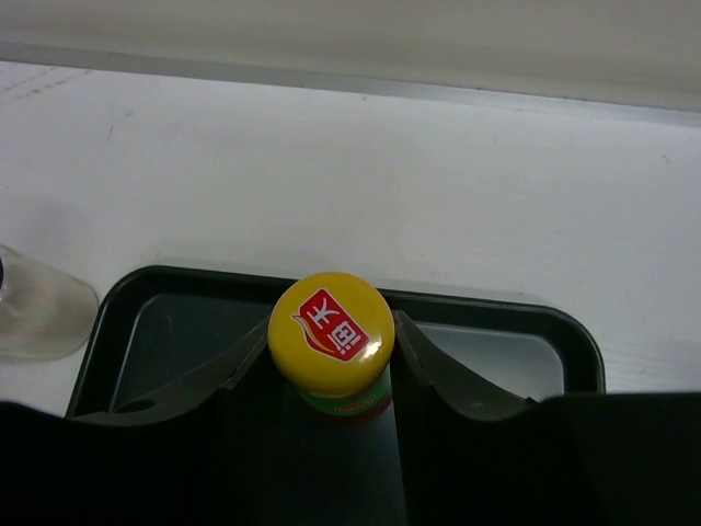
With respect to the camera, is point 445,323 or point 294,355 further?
point 445,323

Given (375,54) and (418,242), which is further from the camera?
(375,54)

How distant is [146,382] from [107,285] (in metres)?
0.085

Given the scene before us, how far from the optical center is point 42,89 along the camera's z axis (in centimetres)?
40.5

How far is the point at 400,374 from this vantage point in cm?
11.0

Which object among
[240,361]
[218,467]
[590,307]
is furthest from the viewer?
[590,307]

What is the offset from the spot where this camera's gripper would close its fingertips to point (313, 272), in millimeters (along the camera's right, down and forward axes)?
(-24, -15, 177)

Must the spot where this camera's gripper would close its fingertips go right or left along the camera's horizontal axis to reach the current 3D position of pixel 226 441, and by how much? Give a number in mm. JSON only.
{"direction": "left", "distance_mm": 18}

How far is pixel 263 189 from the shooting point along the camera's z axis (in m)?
0.353

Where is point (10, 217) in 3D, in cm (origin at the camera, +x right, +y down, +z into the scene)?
(-28.9, -4.2, 35.9)

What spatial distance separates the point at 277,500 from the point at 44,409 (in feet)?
0.594

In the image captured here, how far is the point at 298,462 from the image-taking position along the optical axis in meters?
0.282

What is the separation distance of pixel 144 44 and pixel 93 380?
32.3 cm

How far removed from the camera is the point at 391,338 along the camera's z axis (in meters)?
0.116

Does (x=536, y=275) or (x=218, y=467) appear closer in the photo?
(x=218, y=467)

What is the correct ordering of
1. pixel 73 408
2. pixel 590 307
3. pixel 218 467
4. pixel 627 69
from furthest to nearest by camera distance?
1. pixel 627 69
2. pixel 590 307
3. pixel 73 408
4. pixel 218 467

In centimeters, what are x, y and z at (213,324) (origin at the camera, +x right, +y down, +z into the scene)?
(-10.3, 4.3, 31.7)

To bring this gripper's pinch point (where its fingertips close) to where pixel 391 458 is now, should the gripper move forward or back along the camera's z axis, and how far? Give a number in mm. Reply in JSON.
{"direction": "forward", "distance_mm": 131}

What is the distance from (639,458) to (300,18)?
39.9cm

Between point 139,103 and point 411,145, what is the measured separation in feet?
0.823

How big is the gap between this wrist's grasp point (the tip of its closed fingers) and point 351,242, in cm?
18.7

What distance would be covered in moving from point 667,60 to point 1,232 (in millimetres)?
549

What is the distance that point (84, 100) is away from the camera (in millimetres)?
397

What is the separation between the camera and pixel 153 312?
1.058 ft

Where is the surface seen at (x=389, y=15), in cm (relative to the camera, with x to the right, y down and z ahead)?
(2.9, -19.8, 33.8)

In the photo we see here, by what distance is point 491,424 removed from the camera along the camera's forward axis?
0.138ft

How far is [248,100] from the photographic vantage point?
384mm
